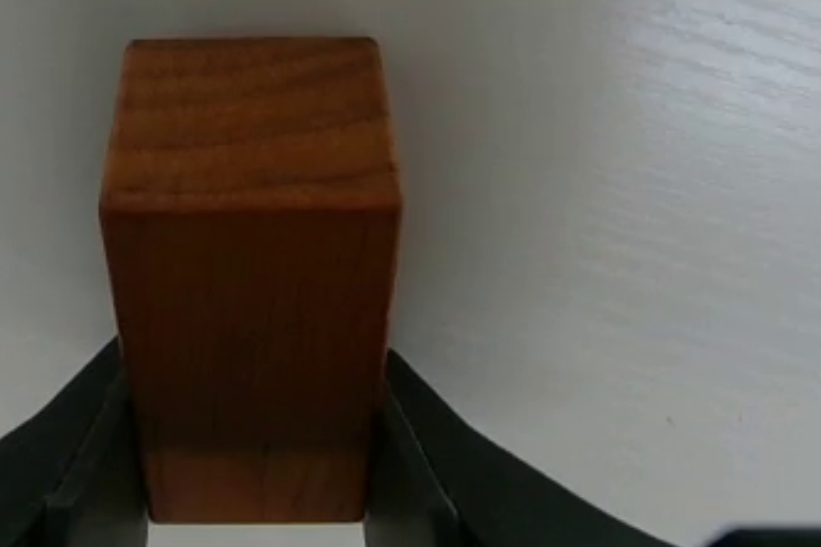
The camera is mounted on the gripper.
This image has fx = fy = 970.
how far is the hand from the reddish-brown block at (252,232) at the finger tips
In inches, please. ~2.4 inches
